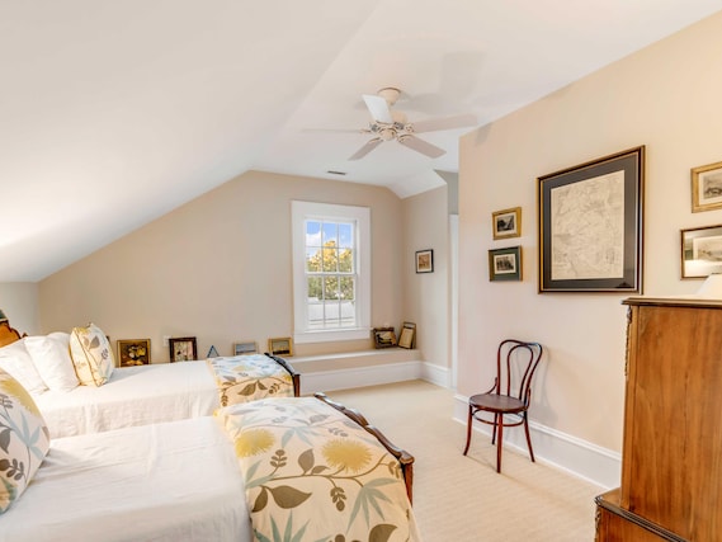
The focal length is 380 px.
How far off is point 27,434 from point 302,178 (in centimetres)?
391

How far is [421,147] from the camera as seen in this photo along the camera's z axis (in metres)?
2.85

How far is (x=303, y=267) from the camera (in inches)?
192

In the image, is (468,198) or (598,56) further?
(468,198)

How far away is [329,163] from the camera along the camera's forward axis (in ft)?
13.9

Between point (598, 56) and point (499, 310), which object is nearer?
point (598, 56)

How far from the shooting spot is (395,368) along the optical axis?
5011mm

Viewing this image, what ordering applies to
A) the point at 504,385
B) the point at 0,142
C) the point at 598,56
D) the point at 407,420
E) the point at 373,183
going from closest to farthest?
the point at 0,142
the point at 598,56
the point at 504,385
the point at 407,420
the point at 373,183

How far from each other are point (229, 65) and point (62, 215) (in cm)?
151

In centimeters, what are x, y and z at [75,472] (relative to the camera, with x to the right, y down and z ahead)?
(-109, 77, 141)

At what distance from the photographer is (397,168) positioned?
176 inches

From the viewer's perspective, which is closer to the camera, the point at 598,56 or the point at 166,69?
the point at 166,69

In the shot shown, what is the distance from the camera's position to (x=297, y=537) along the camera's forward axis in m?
1.20

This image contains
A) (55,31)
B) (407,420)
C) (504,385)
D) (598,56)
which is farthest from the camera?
(407,420)

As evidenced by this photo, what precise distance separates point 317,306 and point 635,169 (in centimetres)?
370

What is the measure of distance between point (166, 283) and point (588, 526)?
4.22m

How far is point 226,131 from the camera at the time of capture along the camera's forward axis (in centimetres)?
250

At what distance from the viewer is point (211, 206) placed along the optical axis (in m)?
4.40

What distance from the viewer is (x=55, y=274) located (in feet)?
12.3

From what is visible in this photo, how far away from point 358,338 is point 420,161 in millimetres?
2460

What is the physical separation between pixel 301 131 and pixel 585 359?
104 inches

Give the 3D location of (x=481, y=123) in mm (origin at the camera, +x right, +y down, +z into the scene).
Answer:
(1022, -1248, 3202)

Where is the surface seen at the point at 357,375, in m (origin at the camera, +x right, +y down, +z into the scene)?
(-0.05, 1.33, 4.80)
